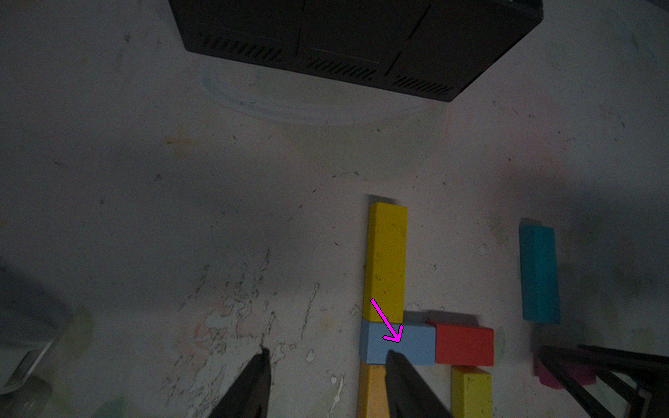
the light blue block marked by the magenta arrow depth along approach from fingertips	6.1 centimetres.
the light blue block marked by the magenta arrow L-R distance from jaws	5.4 centimetres right.
